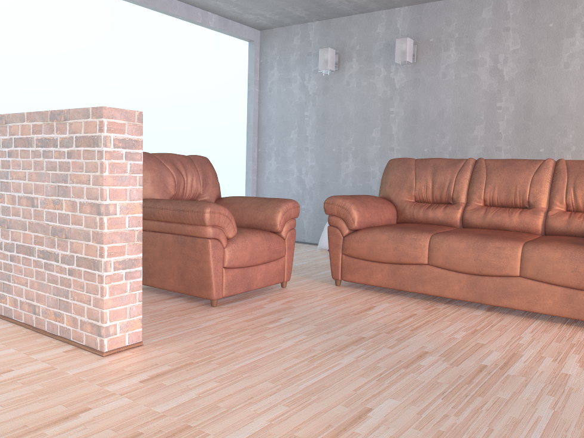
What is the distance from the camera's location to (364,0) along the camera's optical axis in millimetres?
5099

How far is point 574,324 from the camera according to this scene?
301cm

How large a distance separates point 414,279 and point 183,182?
5.61ft

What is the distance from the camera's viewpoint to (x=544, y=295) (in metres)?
3.00

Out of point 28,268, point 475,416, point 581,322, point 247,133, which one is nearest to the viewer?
point 475,416

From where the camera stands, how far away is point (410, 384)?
2067 mm

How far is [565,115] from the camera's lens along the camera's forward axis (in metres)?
4.44

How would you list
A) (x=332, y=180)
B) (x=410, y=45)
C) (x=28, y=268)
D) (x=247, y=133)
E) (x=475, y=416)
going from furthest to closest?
1. (x=247, y=133)
2. (x=332, y=180)
3. (x=410, y=45)
4. (x=28, y=268)
5. (x=475, y=416)

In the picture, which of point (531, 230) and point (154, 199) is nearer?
point (154, 199)

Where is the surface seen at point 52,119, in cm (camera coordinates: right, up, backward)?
(-108, 45, -241)

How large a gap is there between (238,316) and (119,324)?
78 centimetres

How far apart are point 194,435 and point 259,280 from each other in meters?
1.84

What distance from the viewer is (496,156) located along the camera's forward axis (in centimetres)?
479

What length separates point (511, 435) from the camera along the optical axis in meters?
1.68

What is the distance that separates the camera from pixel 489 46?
478 cm

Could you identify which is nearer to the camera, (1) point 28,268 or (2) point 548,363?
(2) point 548,363

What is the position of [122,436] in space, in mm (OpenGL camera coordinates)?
(-513, -658, -1605)

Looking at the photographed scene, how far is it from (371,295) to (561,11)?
2.96 meters

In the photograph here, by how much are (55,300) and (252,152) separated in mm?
4116

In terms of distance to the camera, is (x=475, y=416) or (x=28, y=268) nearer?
(x=475, y=416)

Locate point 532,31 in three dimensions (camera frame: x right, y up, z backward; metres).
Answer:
(2.07, 1.62, -4.56)

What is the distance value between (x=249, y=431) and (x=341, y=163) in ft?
14.2

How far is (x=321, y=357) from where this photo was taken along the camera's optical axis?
2342mm
